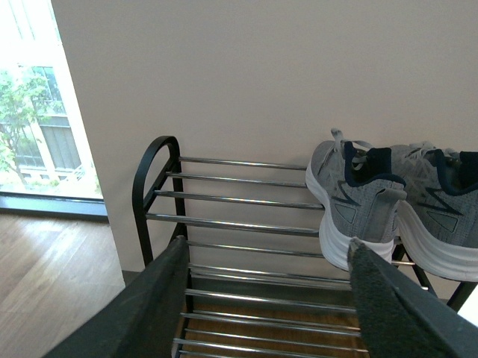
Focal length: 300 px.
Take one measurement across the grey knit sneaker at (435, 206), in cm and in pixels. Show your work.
Actual size: about 15.0 cm
Edge pixels: (435, 148), (435, 274)
Size in the image = 274 - 148 = 126 px
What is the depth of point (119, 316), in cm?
6.4
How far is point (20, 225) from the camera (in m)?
1.285
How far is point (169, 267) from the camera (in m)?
0.082
